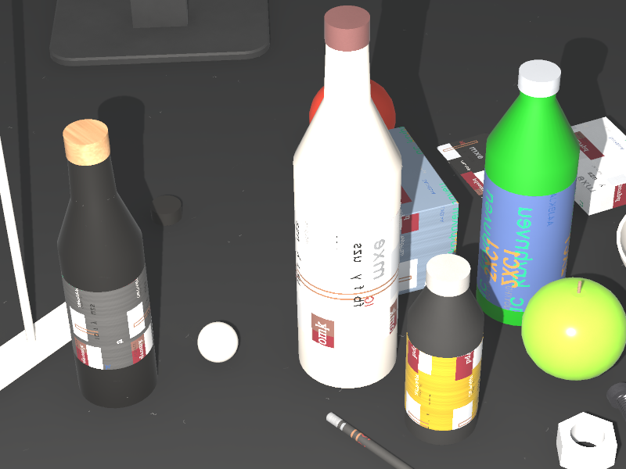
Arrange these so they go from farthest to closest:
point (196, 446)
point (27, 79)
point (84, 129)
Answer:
point (27, 79)
point (196, 446)
point (84, 129)

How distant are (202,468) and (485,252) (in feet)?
0.912

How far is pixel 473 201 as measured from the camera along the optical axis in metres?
1.332

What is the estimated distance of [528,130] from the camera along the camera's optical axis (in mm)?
1105

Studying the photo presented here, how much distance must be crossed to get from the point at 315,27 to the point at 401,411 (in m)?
0.552

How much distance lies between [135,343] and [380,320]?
180mm

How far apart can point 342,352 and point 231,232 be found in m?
0.214

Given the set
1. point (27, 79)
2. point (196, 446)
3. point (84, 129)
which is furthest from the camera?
point (27, 79)

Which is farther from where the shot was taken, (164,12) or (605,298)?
(164,12)

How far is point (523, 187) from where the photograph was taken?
1120 millimetres

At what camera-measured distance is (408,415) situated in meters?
1.112

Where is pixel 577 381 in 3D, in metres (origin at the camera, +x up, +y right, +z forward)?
(-0.111, 0.201, 1.156)

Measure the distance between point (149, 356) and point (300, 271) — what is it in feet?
0.432

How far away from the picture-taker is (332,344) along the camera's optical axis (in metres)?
1.128

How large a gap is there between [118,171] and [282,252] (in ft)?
0.623

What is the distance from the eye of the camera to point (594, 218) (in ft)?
4.298

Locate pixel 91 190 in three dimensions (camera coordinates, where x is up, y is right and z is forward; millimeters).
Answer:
(30, -150, 1031)

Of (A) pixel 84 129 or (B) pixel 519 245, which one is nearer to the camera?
(A) pixel 84 129

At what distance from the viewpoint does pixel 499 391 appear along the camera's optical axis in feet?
3.770

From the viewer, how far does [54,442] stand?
1115 millimetres

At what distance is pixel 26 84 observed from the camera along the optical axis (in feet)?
4.881

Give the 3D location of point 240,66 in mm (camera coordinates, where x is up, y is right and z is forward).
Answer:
(167, -71, 1507)
